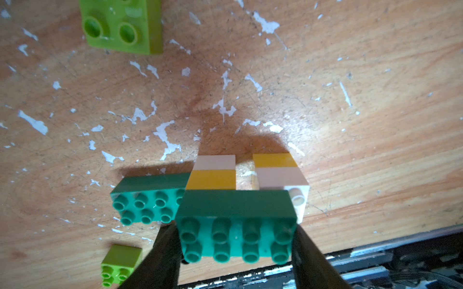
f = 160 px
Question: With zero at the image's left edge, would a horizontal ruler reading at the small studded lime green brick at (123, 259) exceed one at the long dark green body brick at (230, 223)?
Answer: No.

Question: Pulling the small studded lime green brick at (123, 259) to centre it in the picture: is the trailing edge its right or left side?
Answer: Left.

